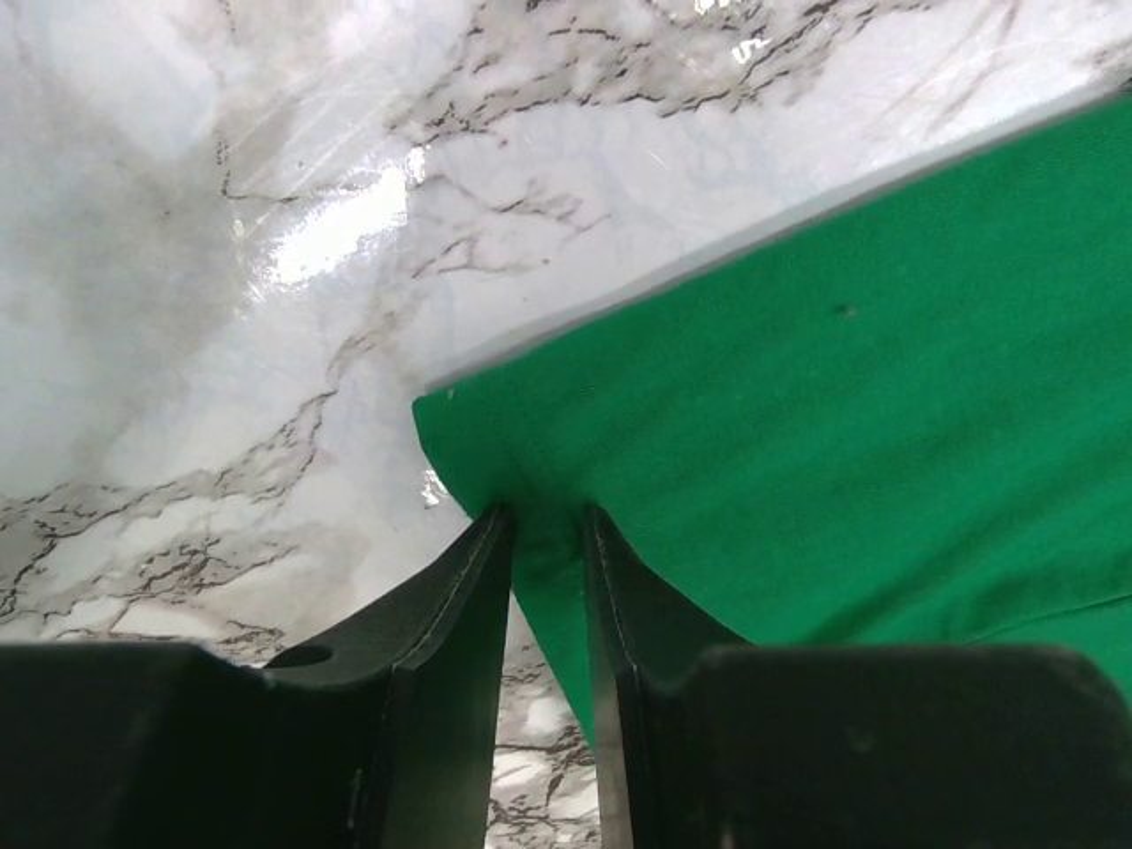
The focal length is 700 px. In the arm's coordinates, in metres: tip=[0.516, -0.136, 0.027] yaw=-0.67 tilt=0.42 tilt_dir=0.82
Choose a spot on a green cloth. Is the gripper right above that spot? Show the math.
Green cloth: pixel (858, 434)
Going straight down, the gripper lands at: (541, 515)
Error right in the image ≈ 0.066 m
Error up in the image ≈ 0.020 m
Image right, in the arm's axes = (cos(yaw), sin(yaw)) = (cos(-0.67), sin(-0.67)) = (0.784, -0.621)
Image up, in the arm's axes = (-sin(yaw), cos(yaw)) = (0.621, 0.784)
Move = error right × image right + error up × image up = 0.066 × (0.784, -0.621) + 0.020 × (0.621, 0.784) = (0.064, -0.025) m
Goal = tip + move = (0.516, -0.136) + (0.064, -0.025) = (0.580, -0.161) m
Distance to move = √(0.064² + (-0.025)²) = 0.069 m
Lined up (within 0.02 m)? 0.069 ≥ 0.02, so no
